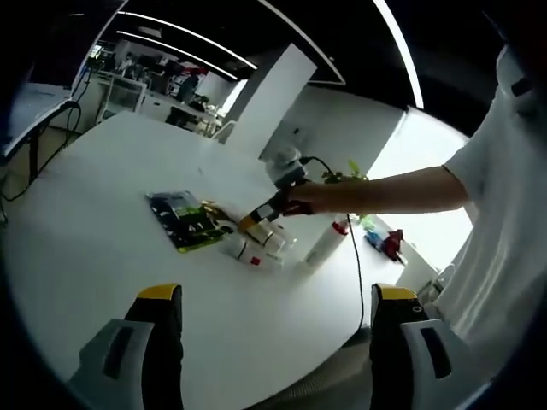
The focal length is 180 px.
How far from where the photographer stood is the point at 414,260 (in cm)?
167.7

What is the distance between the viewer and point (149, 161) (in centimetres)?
40.2

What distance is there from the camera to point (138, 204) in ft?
0.861

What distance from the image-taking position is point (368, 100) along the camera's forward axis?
8.378 ft

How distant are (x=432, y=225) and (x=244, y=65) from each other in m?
6.359

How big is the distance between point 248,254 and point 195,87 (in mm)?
4331

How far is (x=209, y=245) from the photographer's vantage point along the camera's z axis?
303mm

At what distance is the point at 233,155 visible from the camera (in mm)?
1016

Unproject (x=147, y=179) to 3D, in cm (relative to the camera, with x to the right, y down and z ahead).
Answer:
(-30.0, -5.7, 33.7)

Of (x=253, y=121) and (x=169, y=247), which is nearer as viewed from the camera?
(x=169, y=247)

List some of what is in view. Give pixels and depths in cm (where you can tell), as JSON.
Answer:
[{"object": "green packet", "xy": [184, 222], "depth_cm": 30.8}, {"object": "green plant", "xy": [352, 176]}, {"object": "red cap", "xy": [341, 227], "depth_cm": 37.9}, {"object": "cable", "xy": [359, 272]}]

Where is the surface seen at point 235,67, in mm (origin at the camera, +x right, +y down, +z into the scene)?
(-1396, -4597, 4643)

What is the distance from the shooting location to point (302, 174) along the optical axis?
0.337 meters

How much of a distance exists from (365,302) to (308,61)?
350.2cm

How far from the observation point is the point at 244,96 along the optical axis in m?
2.670

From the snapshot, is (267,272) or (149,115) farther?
(149,115)

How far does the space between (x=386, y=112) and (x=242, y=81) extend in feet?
15.572

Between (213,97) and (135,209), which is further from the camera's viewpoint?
(213,97)
